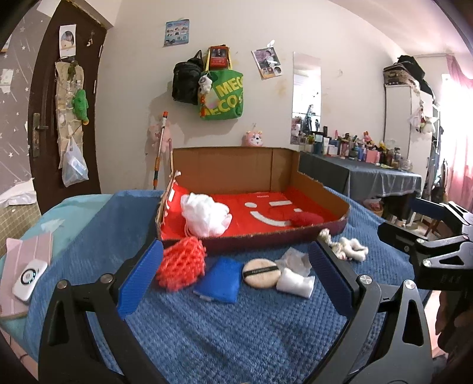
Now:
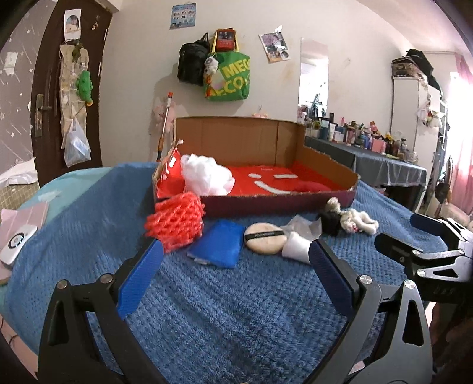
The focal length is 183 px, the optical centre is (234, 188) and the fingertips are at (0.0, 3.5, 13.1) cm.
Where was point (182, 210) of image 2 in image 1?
[187, 255]
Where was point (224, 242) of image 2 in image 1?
[225, 280]
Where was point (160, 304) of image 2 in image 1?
[174, 336]
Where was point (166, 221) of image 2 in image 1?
[173, 265]
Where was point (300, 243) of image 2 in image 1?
[292, 278]
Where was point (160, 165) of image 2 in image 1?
[161, 204]
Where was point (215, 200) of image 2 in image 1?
[214, 240]
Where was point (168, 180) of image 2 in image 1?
[169, 216]
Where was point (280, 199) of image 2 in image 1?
[275, 236]
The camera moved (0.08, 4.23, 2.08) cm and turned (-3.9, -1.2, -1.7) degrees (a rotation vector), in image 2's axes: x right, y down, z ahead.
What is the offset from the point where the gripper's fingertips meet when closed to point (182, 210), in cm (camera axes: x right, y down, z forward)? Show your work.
Same point in image 1: (187, 255)
Lens distortion: too large to triangulate
Depth ≈ 19.4 cm
Right of the camera ≈ -5.7 cm
Down from the camera ≈ 2.4 cm
From the fingertips = (right, down, depth) - fingertips = (-5.7, 2.4, 19.4) - (0.0, 3.5, 13.1) = (-5.7, -1.1, 6.3) cm
Would closing now pinch that exact spot? no
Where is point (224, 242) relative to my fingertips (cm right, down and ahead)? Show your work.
Same point in image 1: (225, 280)
Lens distortion: too large to triangulate
Depth ≈ 20.5 cm
Right of the camera ≈ -1.2 cm
Down from the camera ≈ 6.3 cm
From the fingertips = (right, down, depth) - fingertips = (-1.2, 6.3, 20.5) - (0.0, 3.5, 13.1) = (-1.2, 2.8, 7.4) cm
Would closing now pinch that exact spot? no
